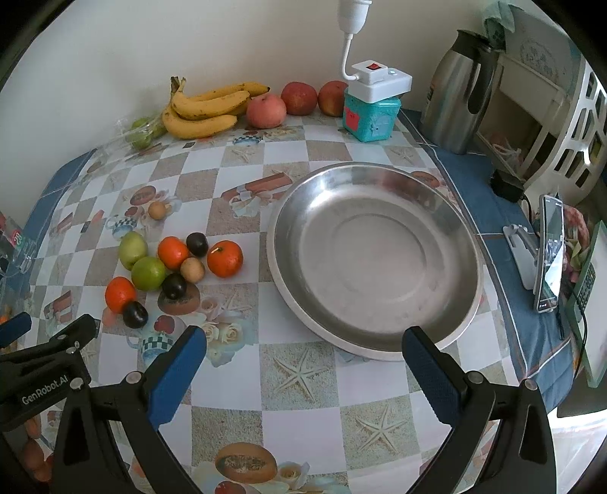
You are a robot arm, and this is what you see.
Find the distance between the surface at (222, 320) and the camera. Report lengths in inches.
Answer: about 8.0 in
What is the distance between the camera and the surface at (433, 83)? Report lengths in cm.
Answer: about 29.4 cm
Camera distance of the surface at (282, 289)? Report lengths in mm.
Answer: about 187 mm
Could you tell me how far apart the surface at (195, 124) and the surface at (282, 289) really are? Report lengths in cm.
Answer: about 35.7 cm
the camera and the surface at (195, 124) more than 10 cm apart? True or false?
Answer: true
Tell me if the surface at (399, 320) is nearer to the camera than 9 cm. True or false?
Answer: false
